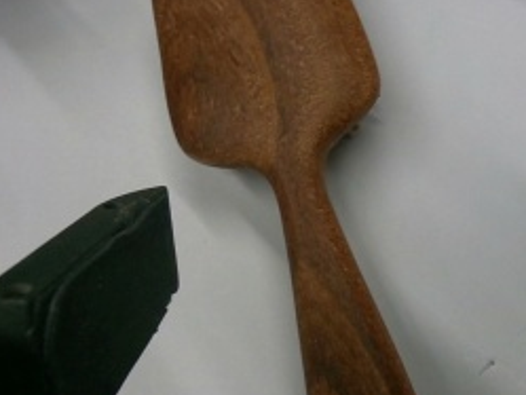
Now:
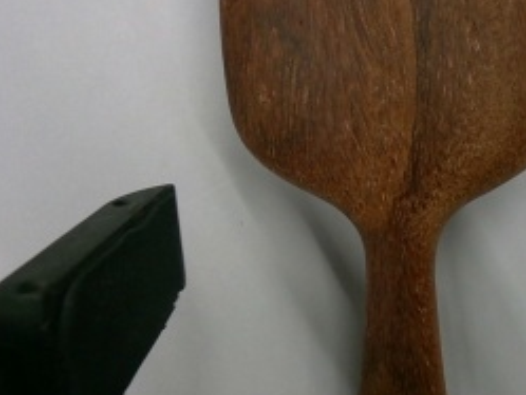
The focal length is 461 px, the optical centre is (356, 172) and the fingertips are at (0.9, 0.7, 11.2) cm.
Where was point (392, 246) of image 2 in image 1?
[284, 171]
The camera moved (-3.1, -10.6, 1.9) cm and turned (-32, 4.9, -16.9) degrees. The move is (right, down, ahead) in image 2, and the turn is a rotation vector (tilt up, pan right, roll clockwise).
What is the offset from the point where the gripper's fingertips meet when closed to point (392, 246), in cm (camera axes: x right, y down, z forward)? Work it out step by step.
In image 1: (284, 171)
Lens distortion: small
With the camera's turn undone = (284, 171) rotated by (32, -4.9, 16.9) degrees = (272, -151)
Disparity in y = -151 - 246 = -397 px
Pixels from centre = -151 - 172 = -323 px
Depth = (focal length × move down - pixels from centre × move ahead) / disparity = (461 × (-10.6) - (-323) × 1.9) / (-397) = (-4886.6 - (-613.7)) / (-397) = -4272.9 / (-397) = 10.8 cm
Right of the camera = (x - centre x) × depth / focal length = (392 - 356) × 10.8 / 461 = 0.8 cm
Down from the camera = (y - centre y) × depth / focal length = (246 - 172) × 10.8 / 461 = 1.7 cm
Offset = (right, down, depth) - fingertips = (0.8, 1.7, 10.8) - (0.9, 0.7, 11.2) = (-0.1, 1.0, -0.4) cm
Is that point where the fingertips would close? yes
